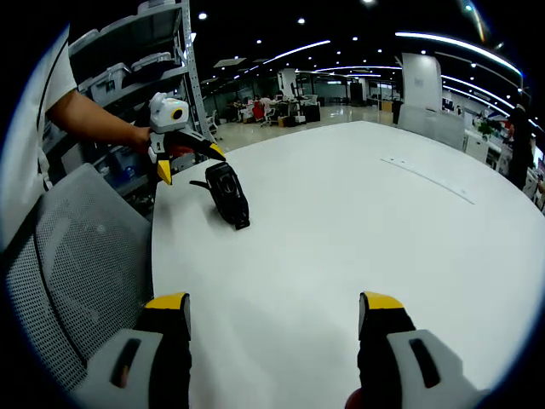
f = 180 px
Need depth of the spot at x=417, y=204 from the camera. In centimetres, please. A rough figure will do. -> 25 cm from the camera.
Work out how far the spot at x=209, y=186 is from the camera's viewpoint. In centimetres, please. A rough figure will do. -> 28 cm.
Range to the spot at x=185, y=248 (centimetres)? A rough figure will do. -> It's about 25 cm away.
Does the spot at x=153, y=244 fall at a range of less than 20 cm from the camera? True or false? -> false
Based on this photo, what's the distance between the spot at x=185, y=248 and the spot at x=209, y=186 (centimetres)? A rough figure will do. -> ~11 cm
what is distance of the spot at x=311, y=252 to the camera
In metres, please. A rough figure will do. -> Depth: 0.22 m.
